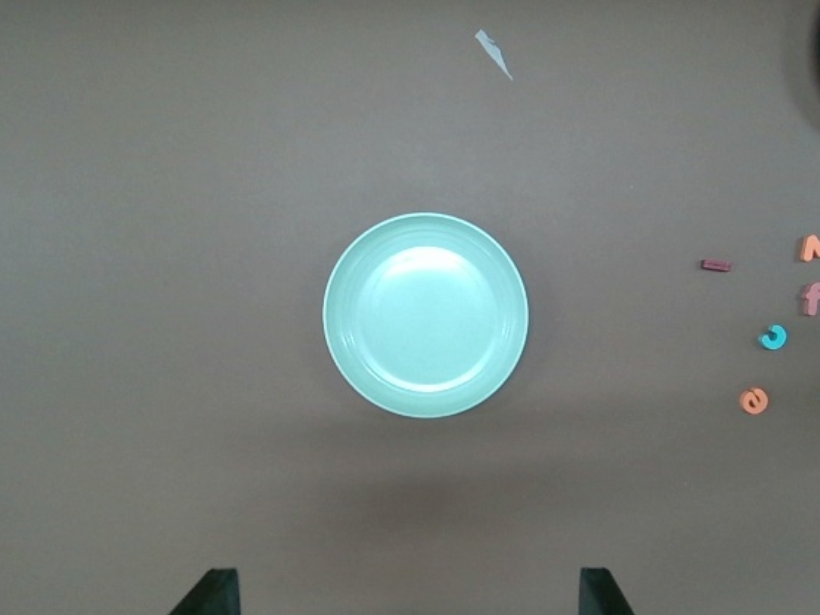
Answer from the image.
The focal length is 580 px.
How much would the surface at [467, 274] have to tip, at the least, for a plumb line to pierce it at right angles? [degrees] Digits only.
4
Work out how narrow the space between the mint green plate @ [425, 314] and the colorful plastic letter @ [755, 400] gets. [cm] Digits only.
23.6
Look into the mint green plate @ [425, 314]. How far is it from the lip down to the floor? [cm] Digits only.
1.9
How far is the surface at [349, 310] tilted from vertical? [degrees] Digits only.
63
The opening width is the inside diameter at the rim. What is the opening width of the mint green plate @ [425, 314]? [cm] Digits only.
18.5
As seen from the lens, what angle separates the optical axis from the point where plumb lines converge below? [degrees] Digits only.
4
